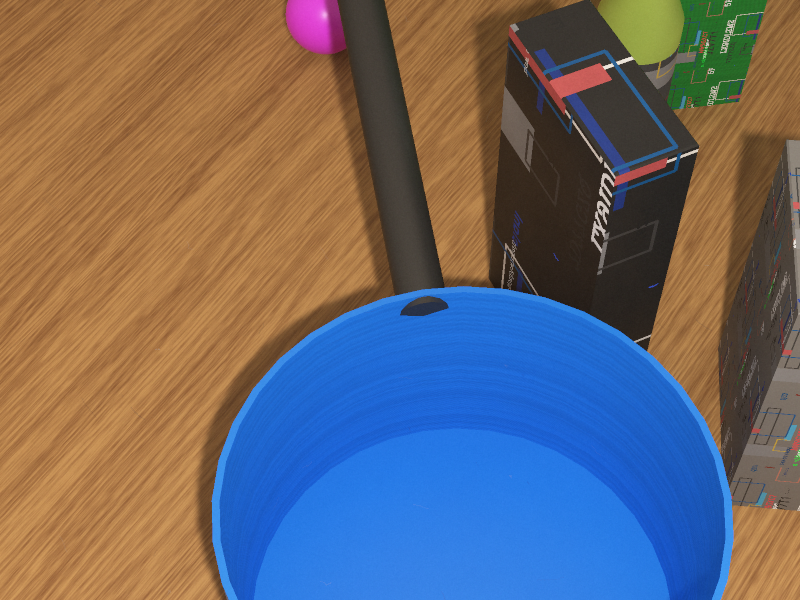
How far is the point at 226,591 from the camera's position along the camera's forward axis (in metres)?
0.545

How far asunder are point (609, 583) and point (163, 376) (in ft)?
0.788

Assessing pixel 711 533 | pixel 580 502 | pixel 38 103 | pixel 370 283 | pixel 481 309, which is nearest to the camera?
pixel 711 533

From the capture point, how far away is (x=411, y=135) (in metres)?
0.660

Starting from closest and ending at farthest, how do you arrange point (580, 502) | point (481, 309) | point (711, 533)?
point (711, 533) < point (481, 309) < point (580, 502)

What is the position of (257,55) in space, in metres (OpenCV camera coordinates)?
(-0.083, -0.142, 0.857)

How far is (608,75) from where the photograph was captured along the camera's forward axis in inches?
23.55

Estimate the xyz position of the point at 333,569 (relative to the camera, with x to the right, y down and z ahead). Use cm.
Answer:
(-3.0, 12.3, 67.0)

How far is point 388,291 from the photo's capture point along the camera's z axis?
2.501ft

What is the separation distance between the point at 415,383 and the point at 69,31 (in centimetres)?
34.2

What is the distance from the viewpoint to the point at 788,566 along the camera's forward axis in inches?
26.57

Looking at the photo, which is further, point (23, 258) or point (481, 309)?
point (23, 258)

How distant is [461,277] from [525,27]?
185 millimetres

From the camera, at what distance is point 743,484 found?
2.211 ft

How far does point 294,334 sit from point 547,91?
0.211 meters

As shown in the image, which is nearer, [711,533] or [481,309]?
[711,533]

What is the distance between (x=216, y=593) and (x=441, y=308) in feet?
0.553

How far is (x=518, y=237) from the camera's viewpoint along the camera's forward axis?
70.0 centimetres

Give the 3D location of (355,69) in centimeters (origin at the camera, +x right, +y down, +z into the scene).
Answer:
(-2.0, -10.5, 67.3)

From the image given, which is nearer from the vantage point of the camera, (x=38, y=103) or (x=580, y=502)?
(x=580, y=502)

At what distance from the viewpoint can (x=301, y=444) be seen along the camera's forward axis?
659 millimetres

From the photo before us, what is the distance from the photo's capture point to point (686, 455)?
60.7 cm

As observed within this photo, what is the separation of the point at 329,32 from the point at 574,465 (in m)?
0.289
